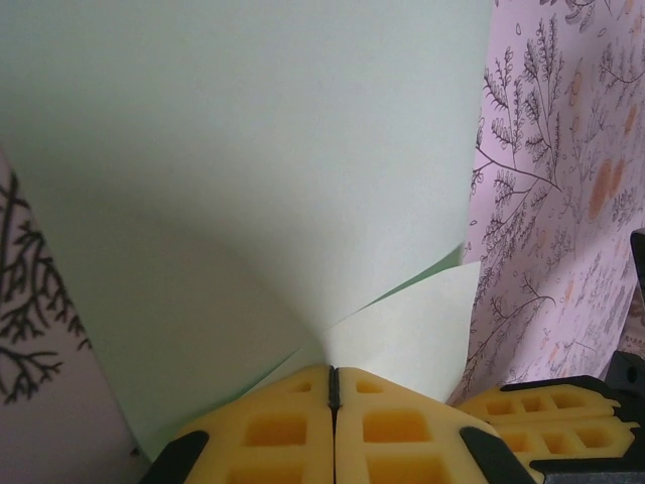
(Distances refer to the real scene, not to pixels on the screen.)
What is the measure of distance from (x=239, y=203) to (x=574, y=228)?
0.225m

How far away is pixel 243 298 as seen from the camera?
0.232 feet

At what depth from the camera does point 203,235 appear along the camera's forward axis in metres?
0.062

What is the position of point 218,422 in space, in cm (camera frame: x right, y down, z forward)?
(-1.8, 3.1, 6.6)

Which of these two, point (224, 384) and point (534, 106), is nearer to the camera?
point (224, 384)

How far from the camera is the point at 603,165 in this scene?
236 millimetres

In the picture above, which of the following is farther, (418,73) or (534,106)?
(534,106)

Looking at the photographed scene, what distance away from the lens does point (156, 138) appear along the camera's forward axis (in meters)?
0.053

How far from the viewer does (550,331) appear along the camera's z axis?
9.70 inches

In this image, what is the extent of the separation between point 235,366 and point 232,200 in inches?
1.25

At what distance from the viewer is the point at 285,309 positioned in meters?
0.079

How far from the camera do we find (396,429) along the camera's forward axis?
0.072 meters

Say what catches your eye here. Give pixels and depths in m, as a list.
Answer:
- sheet (253,182): 0.066 m

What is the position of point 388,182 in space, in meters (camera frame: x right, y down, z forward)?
(0.015, -0.014, 0.092)

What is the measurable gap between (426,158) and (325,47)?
43mm

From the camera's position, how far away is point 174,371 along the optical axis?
0.065 m

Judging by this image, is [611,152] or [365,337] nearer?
[365,337]

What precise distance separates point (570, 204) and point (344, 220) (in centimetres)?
17.7
